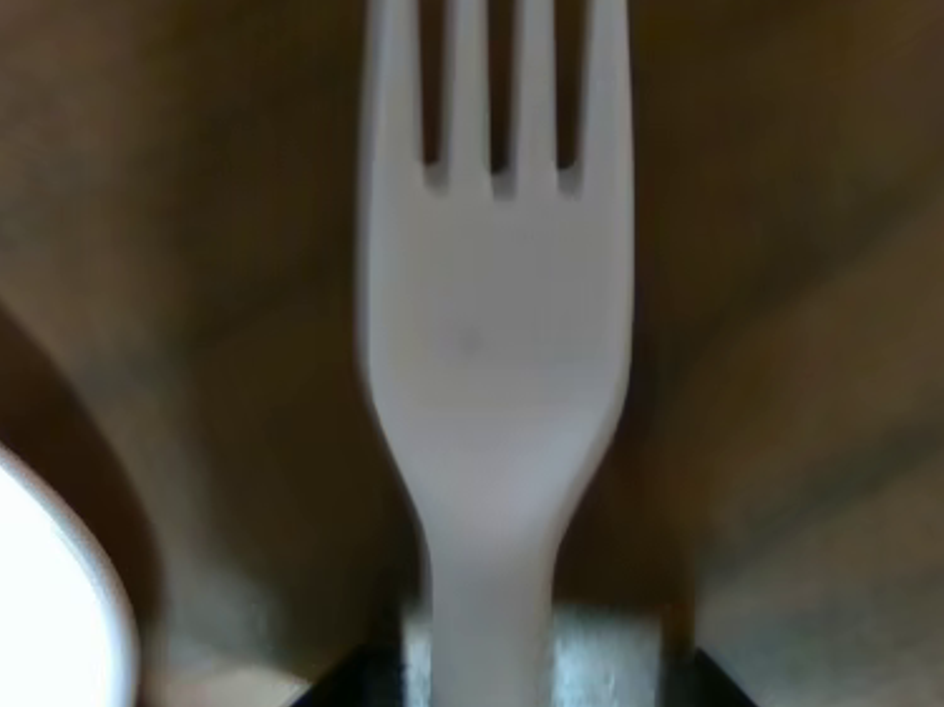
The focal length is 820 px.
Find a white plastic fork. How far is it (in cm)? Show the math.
Location: (497, 252)
Opposite edges: (376, 412), (618, 412)
Size in the image = 618 - 376 = 242 px
Physical size ~ 2.4 cm
Depth = focal length * physical size / size in the image = 820 * 2.4 / 242 = 8.1 cm
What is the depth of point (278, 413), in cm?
8.7
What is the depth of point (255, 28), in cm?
7.6
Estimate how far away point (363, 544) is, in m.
0.092
